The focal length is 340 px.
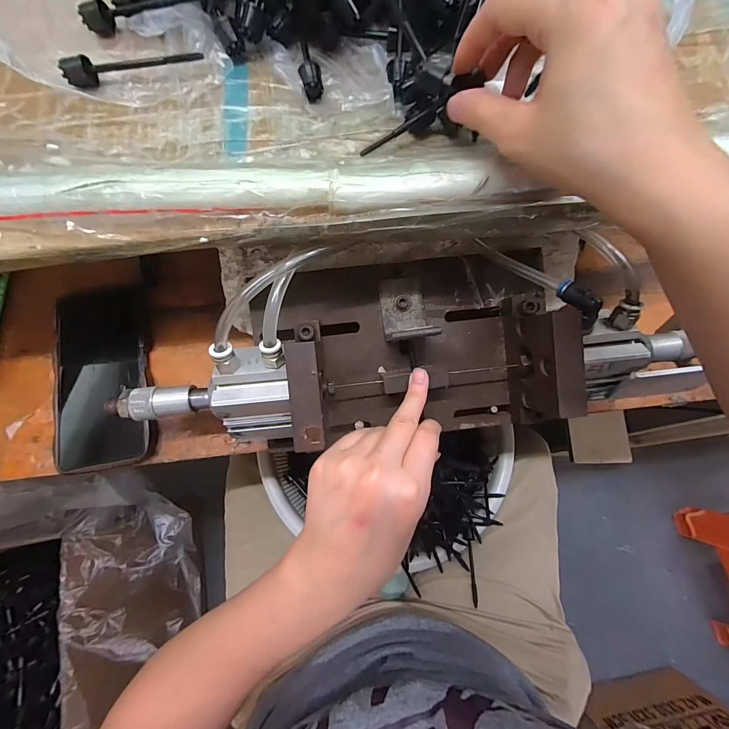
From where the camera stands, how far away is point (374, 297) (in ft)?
0.94

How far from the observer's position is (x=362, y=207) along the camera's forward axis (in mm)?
200

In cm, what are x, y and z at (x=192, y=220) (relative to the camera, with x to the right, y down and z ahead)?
(-10.1, -8.5, 20.0)

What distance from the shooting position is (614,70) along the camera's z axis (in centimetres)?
13.4

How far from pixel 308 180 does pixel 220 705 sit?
0.32 meters

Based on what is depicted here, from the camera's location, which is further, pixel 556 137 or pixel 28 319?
pixel 28 319

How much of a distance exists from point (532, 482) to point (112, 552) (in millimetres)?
660

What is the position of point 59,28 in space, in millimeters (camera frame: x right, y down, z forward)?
(-209, -230, 234)

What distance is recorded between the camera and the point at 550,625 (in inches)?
15.22

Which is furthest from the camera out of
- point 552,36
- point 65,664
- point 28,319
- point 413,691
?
point 65,664

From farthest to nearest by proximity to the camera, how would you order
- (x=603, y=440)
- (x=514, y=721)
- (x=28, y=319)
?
(x=603, y=440) → (x=28, y=319) → (x=514, y=721)

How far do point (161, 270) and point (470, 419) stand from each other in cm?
33.0

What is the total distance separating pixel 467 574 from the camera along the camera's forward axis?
422 millimetres

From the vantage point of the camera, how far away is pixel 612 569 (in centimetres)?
99.7

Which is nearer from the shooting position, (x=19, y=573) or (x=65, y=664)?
(x=65, y=664)

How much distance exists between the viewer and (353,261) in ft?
0.98

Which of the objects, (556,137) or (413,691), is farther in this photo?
(413,691)

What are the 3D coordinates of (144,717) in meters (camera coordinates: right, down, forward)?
(-0.142, 0.228, 0.220)

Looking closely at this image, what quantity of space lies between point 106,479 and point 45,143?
0.52 m

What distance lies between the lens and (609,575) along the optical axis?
3.286 feet

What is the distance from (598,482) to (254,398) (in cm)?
121.2

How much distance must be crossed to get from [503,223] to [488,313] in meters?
0.09

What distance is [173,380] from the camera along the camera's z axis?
1.073ft
